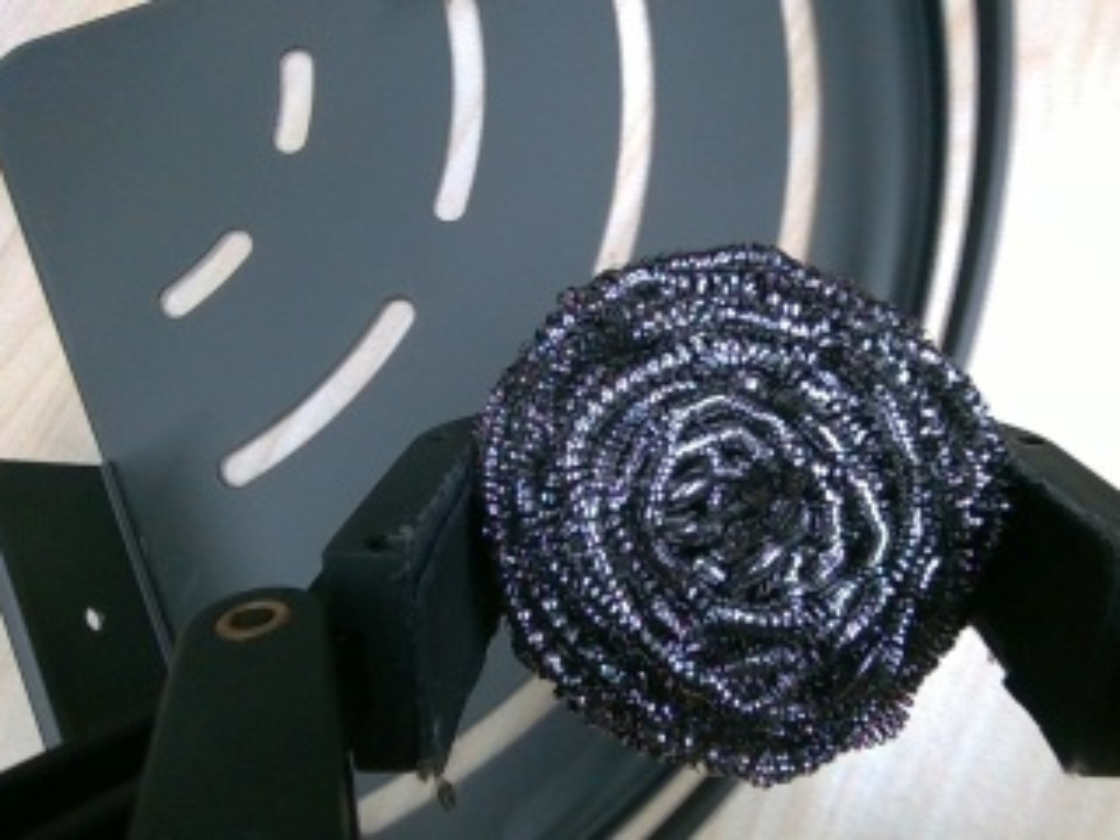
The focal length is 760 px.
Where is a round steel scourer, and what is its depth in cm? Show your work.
Position in the image: (743, 456)
Edges: (494, 390), (961, 624)
Size in the image = sqrt((961 - 494)^2 + (624 - 390)^2) = 522 px
Physical size: about 5.6 cm
Distance from the camera = focal length * physical size / size in the image = 760 * 5.6 / 522 = 8.2 cm
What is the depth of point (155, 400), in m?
0.171
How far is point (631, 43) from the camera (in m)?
0.183
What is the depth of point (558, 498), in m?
0.078
